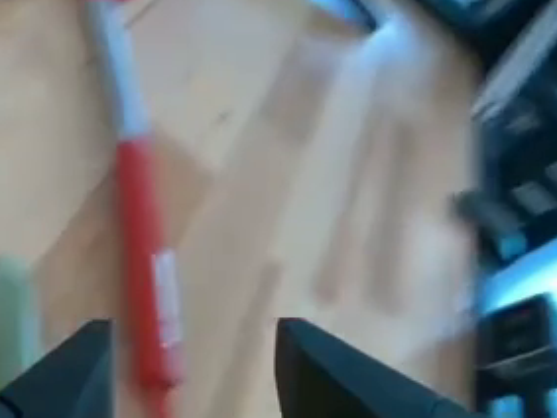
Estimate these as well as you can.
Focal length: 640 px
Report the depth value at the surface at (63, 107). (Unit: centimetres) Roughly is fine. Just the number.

29

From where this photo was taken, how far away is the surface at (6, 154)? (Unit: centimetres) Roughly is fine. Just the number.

25

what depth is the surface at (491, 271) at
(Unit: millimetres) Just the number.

479

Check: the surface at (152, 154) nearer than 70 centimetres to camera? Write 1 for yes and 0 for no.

1

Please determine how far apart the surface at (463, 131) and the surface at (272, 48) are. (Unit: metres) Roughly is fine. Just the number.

0.21

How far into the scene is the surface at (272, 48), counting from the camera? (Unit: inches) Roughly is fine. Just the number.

18

